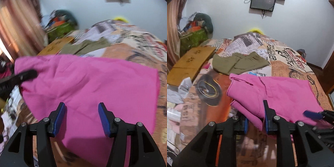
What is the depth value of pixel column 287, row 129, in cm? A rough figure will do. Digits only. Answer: 6
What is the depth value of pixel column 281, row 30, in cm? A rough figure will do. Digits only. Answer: 120
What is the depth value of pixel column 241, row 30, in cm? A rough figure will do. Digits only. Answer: 127
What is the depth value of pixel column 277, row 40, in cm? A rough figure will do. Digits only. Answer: 137
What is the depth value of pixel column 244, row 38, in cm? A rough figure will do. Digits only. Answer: 65
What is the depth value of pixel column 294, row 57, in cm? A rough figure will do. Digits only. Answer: 56
